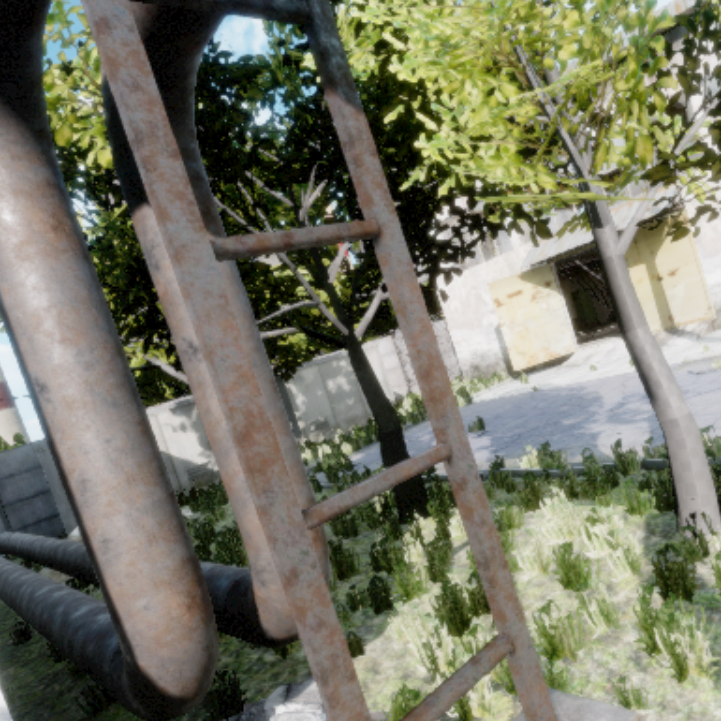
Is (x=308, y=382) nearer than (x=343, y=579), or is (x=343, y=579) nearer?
(x=343, y=579)

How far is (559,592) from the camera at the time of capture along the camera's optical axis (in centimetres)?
563

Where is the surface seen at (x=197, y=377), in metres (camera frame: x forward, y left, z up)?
(4.12, 1.11, -0.13)

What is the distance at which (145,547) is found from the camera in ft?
11.5

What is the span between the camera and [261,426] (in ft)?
7.42

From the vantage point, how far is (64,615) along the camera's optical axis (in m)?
5.89

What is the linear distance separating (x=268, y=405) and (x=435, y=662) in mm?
2673

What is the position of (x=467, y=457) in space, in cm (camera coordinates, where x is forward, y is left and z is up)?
(288, -52, -48)

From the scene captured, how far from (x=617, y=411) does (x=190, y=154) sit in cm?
1131

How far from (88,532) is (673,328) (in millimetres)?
22724

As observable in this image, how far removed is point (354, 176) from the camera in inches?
113

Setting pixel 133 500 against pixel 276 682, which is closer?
pixel 133 500

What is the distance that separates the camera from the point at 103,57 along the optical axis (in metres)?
2.25

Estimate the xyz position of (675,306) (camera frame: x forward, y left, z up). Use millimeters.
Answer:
(21740, -11508, 1900)

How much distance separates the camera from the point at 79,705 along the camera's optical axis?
6215mm

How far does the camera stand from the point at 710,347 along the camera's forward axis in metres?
17.4

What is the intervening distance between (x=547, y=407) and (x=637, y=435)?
5.89 m

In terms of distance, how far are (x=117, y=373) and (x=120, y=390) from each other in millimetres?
105

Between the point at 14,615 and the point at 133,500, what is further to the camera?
the point at 14,615

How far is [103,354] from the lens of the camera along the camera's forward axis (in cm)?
361

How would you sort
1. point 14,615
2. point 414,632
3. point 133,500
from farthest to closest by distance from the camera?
point 14,615 > point 414,632 > point 133,500

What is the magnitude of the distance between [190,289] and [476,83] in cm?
349

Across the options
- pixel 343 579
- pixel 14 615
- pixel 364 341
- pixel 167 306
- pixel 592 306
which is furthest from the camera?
pixel 592 306
